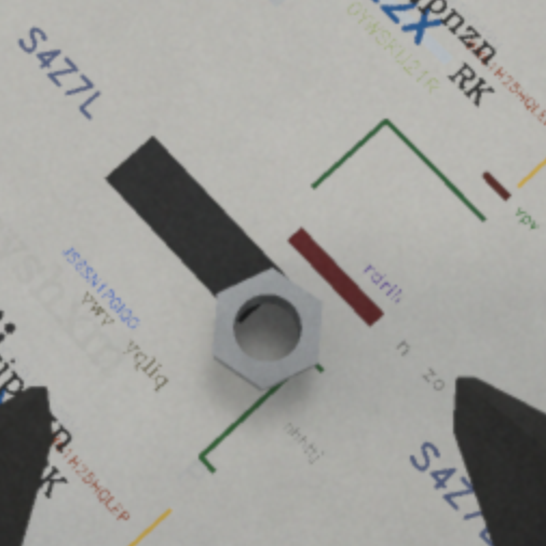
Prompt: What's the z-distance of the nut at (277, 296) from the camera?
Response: 25.9 cm

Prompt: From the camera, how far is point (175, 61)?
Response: 28.9 cm

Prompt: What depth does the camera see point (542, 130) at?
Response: 28.8 cm

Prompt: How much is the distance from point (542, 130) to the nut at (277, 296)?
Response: 10.7 cm

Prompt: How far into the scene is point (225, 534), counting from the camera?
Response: 25.8 cm

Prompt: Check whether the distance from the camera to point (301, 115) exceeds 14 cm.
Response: yes

